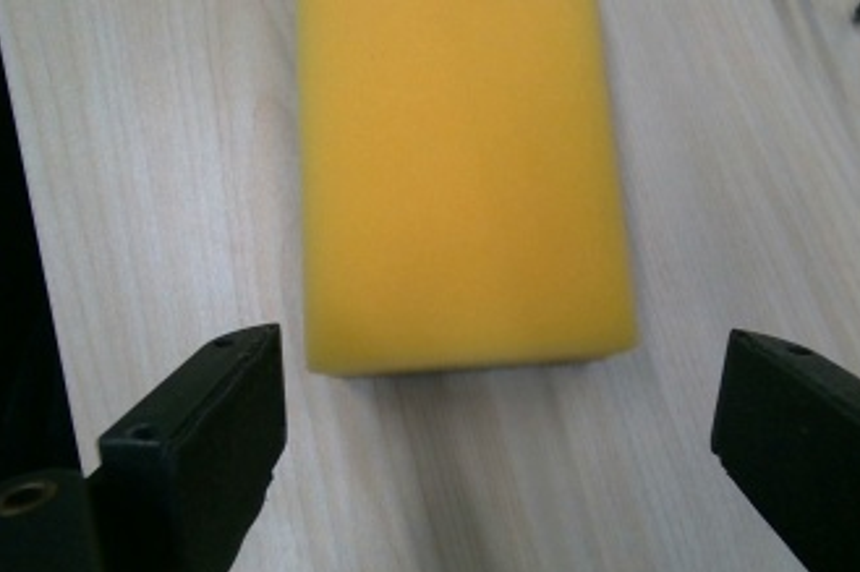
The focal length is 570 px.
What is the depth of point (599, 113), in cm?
12.7
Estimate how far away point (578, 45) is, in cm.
12.8
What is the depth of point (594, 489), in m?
0.147
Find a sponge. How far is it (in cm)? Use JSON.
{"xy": [458, 168], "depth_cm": 12.3}
